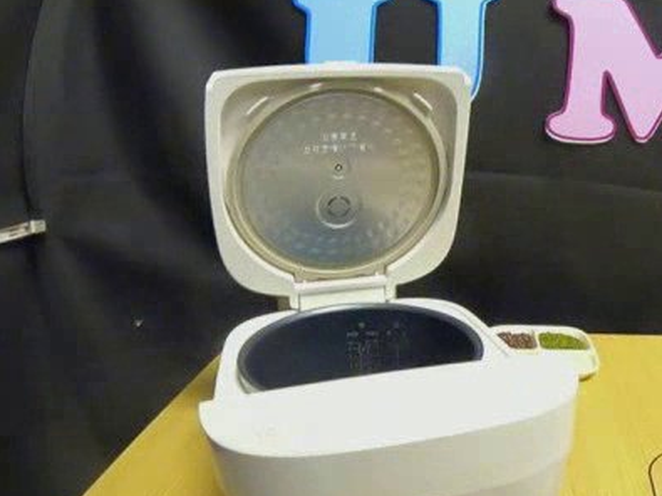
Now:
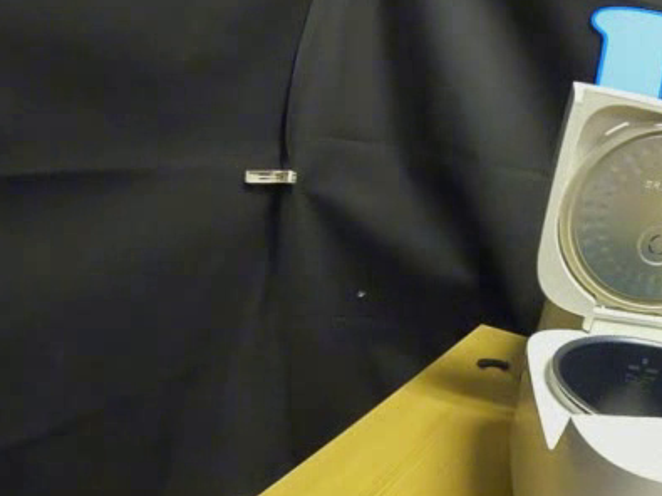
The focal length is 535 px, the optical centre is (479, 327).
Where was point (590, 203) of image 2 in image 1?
[253, 183]
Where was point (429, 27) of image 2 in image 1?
[139, 45]
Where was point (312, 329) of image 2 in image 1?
[102, 368]
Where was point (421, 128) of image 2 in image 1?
[147, 145]
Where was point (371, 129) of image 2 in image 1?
[103, 159]
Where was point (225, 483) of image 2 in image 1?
out of view
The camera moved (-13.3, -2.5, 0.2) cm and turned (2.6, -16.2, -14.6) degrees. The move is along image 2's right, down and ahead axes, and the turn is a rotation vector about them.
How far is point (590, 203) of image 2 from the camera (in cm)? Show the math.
Match in image 1: (253, 183)
Lens distortion: too large to triangulate
Depth by eye ≈ 46.5 cm
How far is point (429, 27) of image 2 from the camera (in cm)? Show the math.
Match in image 1: (139, 45)
Lens distortion: too large to triangulate
Depth by eye ≈ 77.1 cm
